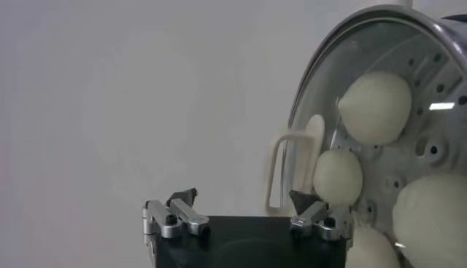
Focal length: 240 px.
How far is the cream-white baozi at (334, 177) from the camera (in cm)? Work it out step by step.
True size ≈ 5.8 cm
Opposite edges: (314, 177), (362, 177)
Size in the image = 362 - 314 = 48 px
Distance = focal length · true size / size in the image = 240 · 5.8 / 48 = 29.0 cm
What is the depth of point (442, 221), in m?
0.155
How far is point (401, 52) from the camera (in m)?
0.240
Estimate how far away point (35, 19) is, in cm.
44.7
